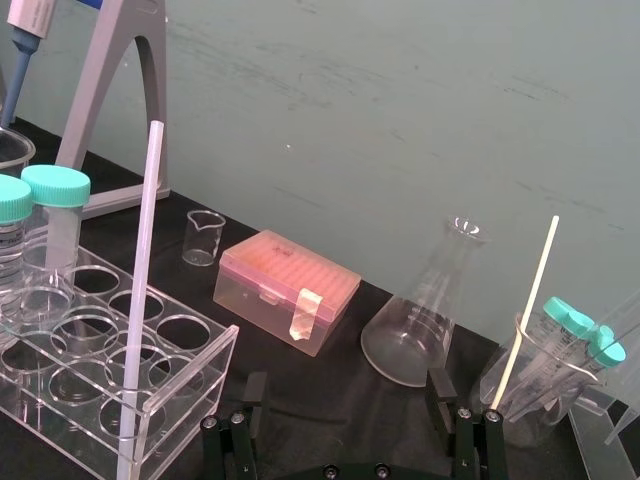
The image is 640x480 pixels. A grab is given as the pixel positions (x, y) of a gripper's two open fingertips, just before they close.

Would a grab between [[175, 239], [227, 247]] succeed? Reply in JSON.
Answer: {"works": true}

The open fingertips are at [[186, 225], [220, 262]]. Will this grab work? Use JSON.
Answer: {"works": true}

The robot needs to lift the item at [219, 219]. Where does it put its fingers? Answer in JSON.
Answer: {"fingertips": [[173, 237], [229, 248]]}

